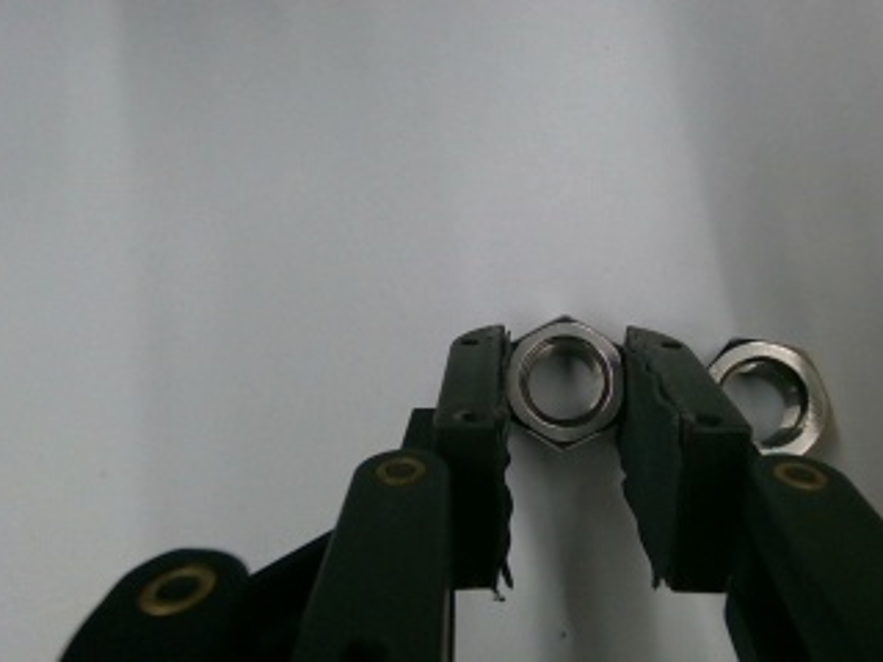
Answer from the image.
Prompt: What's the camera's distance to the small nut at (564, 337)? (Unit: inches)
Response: Somewhere near 3.6in.

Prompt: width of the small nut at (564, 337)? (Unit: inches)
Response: roughly 0.7in

